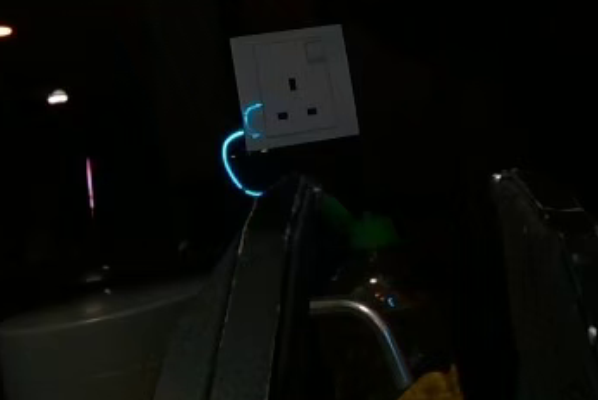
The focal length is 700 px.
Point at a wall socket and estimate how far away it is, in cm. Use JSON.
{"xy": [291, 73], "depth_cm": 51.7}
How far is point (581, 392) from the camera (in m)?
0.072
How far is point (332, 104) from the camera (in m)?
0.519
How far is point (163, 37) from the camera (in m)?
0.514
